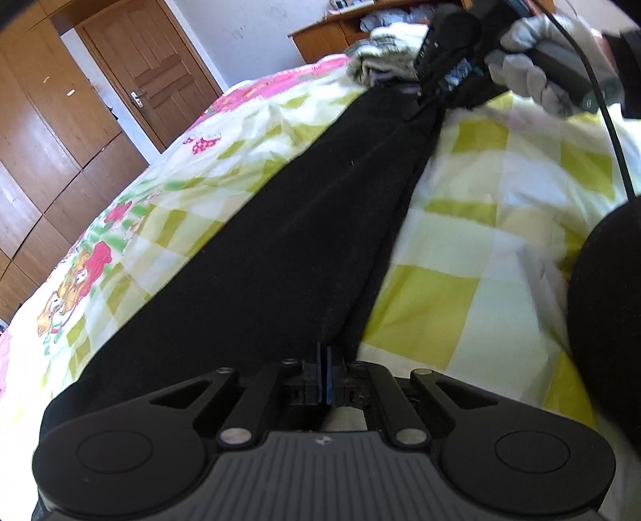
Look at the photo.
the spot at (398, 316) camera range: 16.2 cm
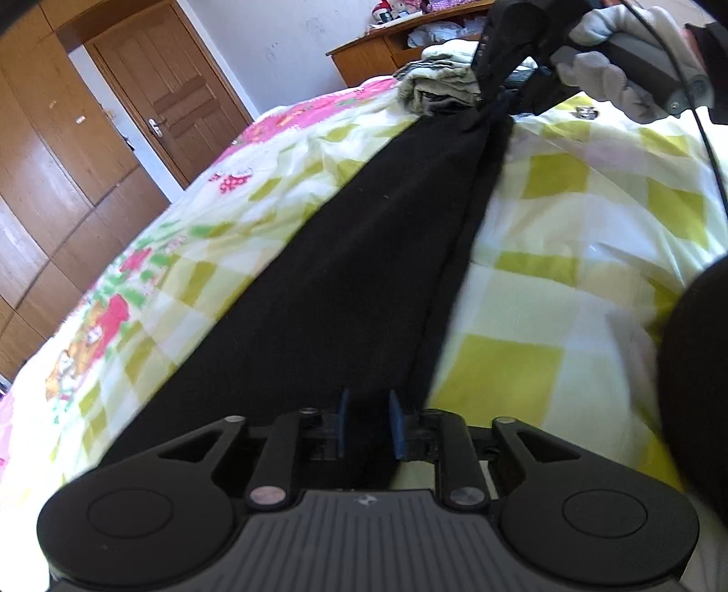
the spot at (589, 546) camera range: 3.8 cm
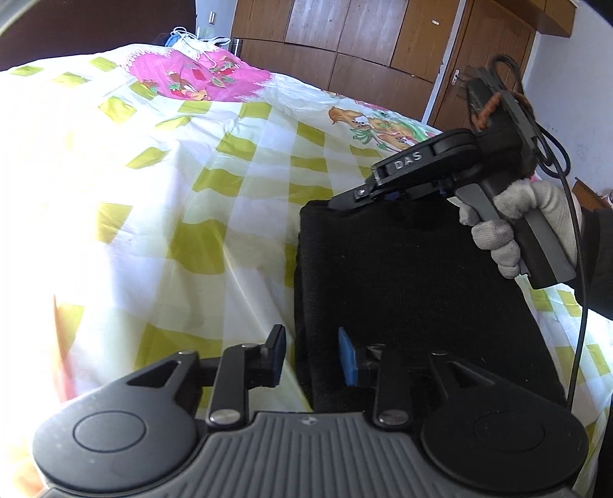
the spot at (422, 170) camera range: 19.1 cm
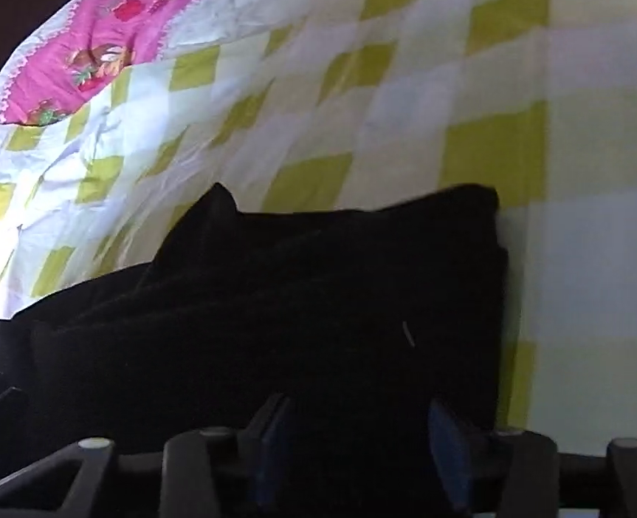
the spot at (330, 12) camera range: 44.6 cm
